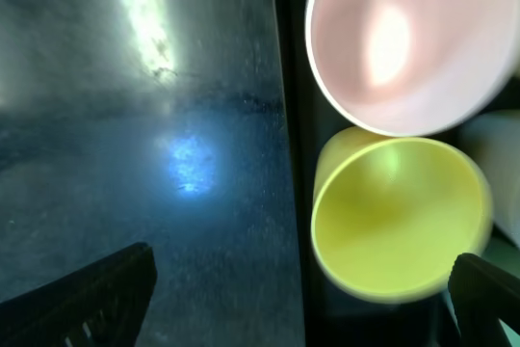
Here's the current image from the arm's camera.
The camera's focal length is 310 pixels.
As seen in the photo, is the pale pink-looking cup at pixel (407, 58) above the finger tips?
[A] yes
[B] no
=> A
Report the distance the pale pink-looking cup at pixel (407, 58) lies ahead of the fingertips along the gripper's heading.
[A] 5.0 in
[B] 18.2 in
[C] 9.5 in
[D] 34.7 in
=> A
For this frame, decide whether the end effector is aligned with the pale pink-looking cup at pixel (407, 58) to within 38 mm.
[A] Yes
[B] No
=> B
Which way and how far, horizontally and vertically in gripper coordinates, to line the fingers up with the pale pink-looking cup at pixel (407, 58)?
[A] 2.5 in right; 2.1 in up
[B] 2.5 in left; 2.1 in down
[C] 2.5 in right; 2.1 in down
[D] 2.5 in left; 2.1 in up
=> A
